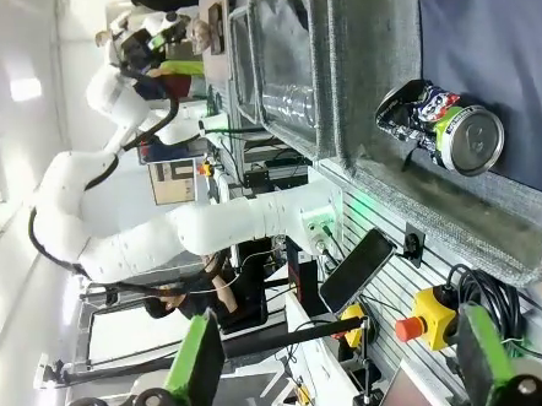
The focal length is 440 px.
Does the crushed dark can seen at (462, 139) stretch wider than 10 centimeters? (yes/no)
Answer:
No.
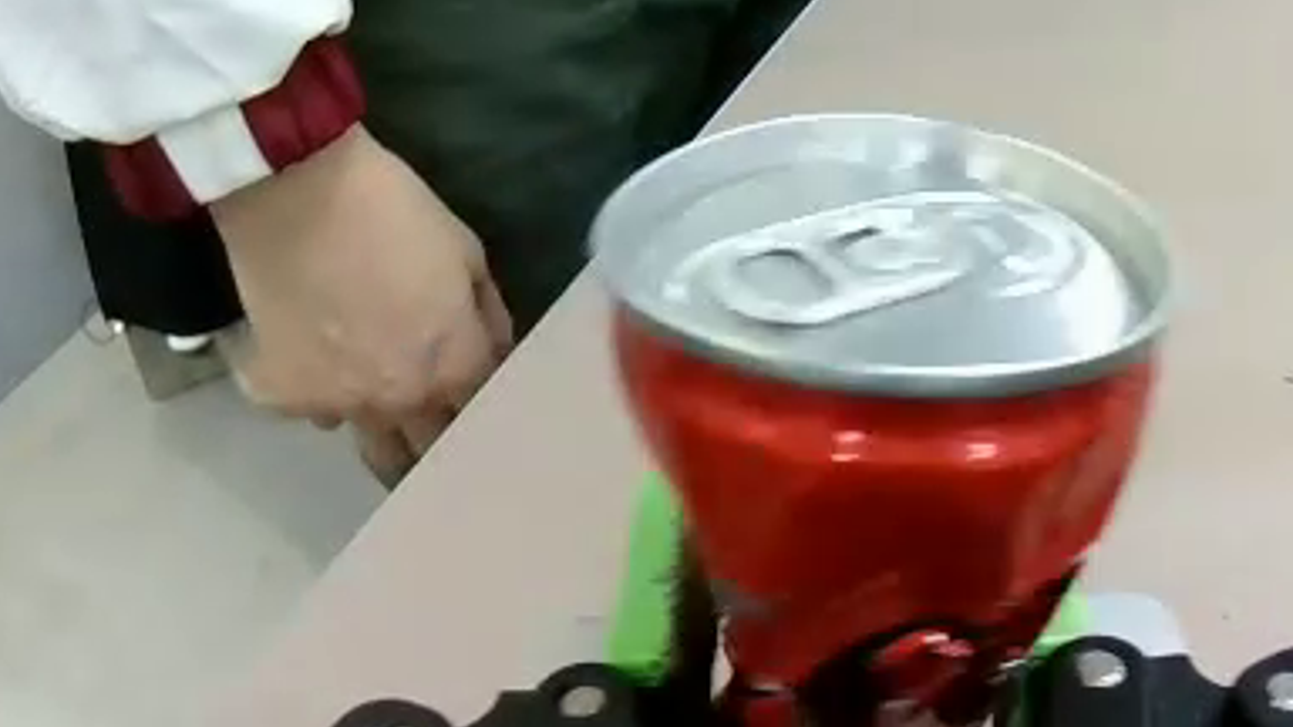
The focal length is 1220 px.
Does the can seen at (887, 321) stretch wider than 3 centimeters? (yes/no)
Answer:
Yes.
